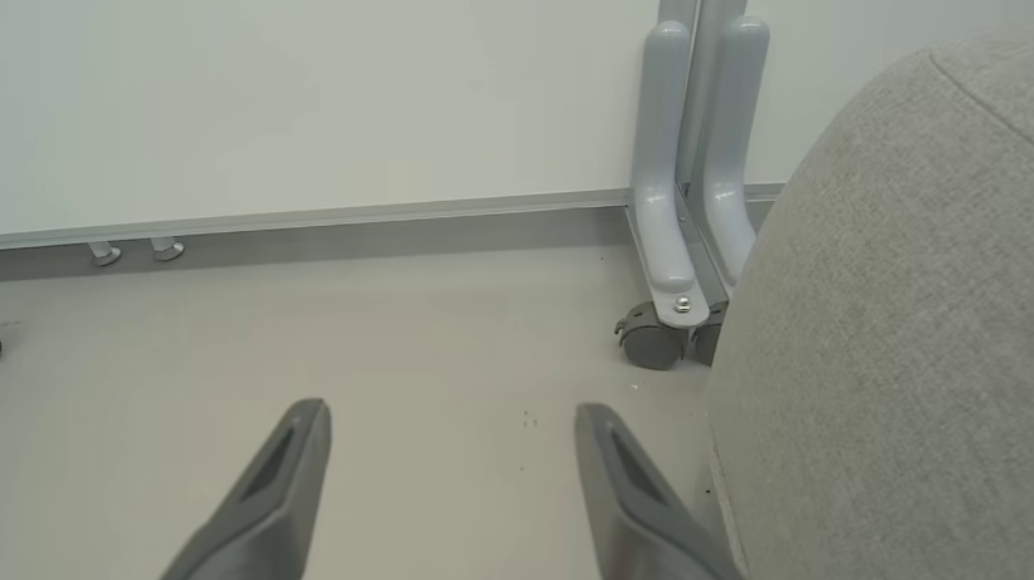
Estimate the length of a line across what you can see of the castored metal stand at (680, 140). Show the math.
Real size ≈ 10.6 cm
Opposite edges: (635, 136), (747, 147)
Apparent size = √((747 − 635)² + (147 − 136)²) = 113 px
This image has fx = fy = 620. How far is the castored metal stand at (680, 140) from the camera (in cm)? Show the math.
Distance = focal length × real size ÷ apparent size = 620 × 10.6 ÷ 113 = 58.2 cm
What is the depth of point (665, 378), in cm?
55.4
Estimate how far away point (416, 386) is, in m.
0.586
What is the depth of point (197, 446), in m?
0.567
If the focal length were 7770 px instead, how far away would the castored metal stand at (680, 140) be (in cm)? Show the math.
Distance = focal length × real size ÷ apparent size = 7770 × 10.6 ÷ 113 = 728.9 cm
